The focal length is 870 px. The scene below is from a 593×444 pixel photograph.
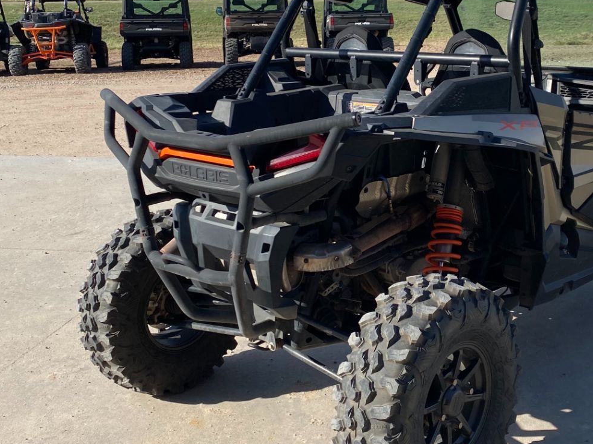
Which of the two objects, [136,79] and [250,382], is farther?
[136,79]

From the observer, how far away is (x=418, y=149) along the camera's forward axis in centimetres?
347

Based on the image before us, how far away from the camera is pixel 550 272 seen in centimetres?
381

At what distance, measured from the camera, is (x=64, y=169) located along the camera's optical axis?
8.44m

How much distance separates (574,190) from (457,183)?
0.66 meters

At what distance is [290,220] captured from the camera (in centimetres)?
305

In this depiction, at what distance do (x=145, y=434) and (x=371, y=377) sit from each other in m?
1.28

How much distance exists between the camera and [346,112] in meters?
3.50

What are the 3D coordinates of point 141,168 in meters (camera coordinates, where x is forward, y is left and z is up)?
(3.40, 0.59, 0.21)

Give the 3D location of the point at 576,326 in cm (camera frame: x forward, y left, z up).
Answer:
(475, -154, -57)

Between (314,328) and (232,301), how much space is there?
33 cm

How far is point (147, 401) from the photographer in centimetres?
405

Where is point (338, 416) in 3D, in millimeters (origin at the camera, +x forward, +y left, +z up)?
(2940, -143, -638)

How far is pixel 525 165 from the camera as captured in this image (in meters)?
3.50

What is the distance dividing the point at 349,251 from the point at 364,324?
285 millimetres

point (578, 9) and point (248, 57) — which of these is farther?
point (248, 57)

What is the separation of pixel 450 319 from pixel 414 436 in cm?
39

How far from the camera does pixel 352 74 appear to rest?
394cm

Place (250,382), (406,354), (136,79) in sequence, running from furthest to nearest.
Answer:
1. (136,79)
2. (250,382)
3. (406,354)

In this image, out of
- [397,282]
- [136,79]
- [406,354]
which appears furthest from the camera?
[136,79]

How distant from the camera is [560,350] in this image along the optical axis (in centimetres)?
444

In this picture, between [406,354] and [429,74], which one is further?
[429,74]

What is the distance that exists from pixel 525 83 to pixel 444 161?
465mm
